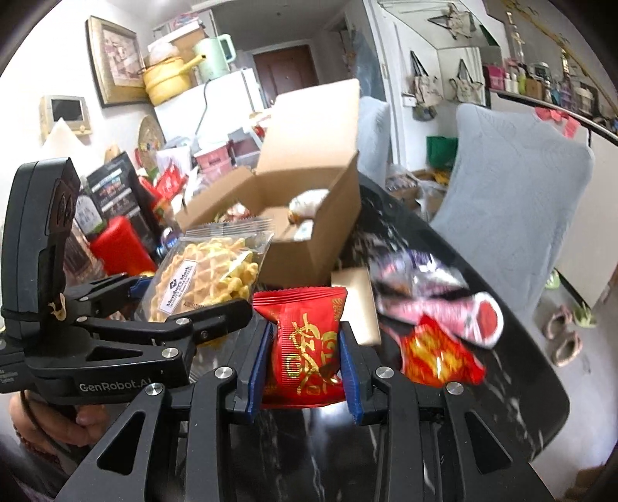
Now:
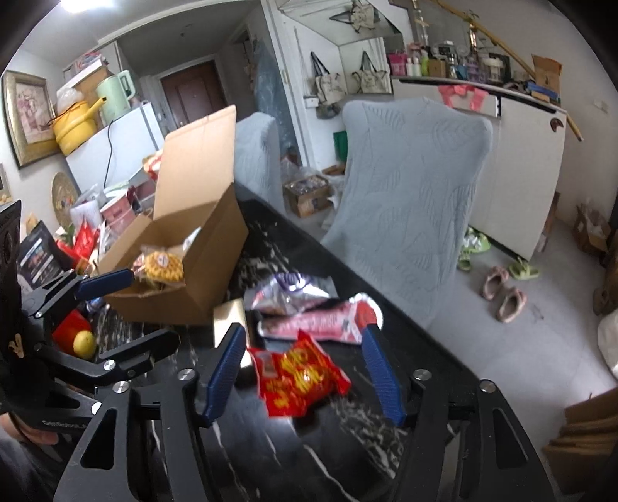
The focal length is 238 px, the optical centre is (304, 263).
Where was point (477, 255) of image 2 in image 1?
[548, 290]
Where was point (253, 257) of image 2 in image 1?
[368, 232]
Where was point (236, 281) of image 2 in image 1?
[350, 252]
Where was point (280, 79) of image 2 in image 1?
[379, 73]
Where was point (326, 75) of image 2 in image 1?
[424, 76]
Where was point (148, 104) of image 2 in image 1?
[248, 70]
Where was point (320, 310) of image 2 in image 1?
[443, 300]
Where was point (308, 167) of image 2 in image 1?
[399, 165]
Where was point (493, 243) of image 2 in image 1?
[563, 282]
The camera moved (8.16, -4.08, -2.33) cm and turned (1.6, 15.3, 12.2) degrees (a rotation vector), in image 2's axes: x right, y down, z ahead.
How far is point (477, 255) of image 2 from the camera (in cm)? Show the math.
In image 1: (548, 290)
Lens distortion: too large to triangulate
Depth ≈ 119.5 cm
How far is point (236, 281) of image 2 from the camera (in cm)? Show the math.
In image 1: (350, 252)
Lens distortion: small
Without the rotation = (350, 252) rotated by (-1.6, -15.3, -12.2) degrees = (284, 256)
Shift in x = 284 - 236 = 48 px
Pixels from centre = 284 - 304 = -20 px
Depth = (focal length × move right - pixels from centre × move ahead) / shift = (238 × 8.16 - (-20) × (-2.33)) / 48 = (1942.08 - 46.6) / 48 = 1895.48 / 48 = 39.5 cm
